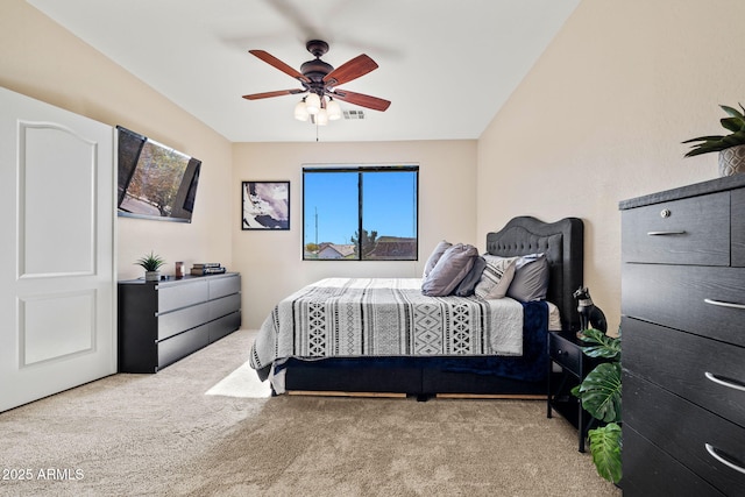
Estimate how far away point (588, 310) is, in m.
1.86
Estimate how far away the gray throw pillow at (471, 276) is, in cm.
279.1
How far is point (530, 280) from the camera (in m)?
2.56
